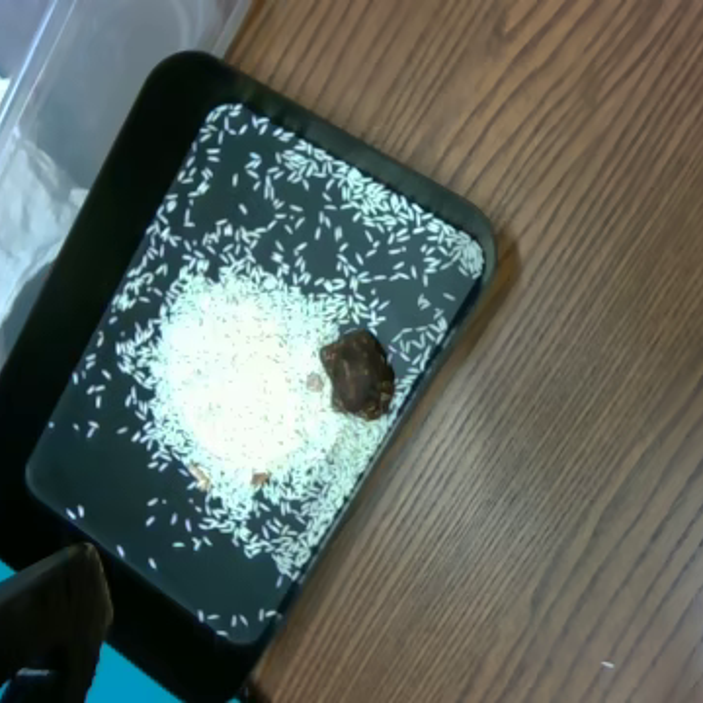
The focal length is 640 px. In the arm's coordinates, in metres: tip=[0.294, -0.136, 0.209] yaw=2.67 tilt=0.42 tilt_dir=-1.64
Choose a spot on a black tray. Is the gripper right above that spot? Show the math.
Black tray: at (198, 661)
Going straight down, the gripper lands at: (486, 401)
Gap right in the image ≈ -0.146 m
Gap up in the image ≈ -0.138 m
Image right, in the arm's axes = (cos(yaw), sin(yaw)) = (cos(2.67), sin(2.67)) = (-0.891, 0.454)
Image up, in the arm's axes = (-sin(yaw), cos(yaw)) = (-0.454, -0.891)
Move = gap right × image right + gap up × image up = -0.146 × (-0.891, 0.454) + (-0.138) × (-0.454, -0.891) = (0.193, 0.057) m
Target = tip + move = (0.294, -0.136) + (0.193, 0.057) = (0.487, -0.079) m
Distance to move = √(0.193² + 0.057²) = 0.201 m
Lined up (within 0.02 m)? 0.201 ≥ 0.02, so no
